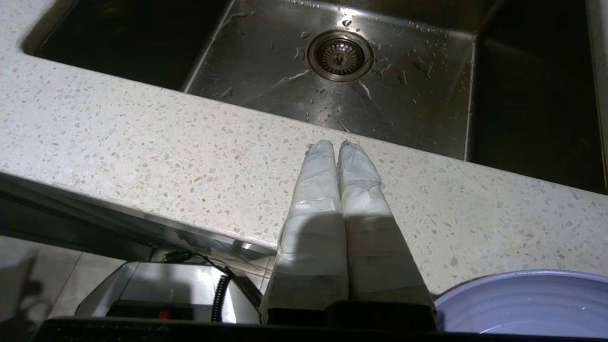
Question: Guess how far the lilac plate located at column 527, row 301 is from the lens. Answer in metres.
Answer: 0.173 m or so.

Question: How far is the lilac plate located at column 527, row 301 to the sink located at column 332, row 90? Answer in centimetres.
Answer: My estimate is 43.2 cm.

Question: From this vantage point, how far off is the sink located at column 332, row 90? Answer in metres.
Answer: It's roughly 0.539 m from the lens.

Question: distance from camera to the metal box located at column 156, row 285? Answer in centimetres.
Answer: Somewhere near 75.2 cm.

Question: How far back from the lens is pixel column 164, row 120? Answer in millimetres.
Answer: Looks like 240 mm.

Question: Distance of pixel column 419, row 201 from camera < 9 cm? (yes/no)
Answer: no

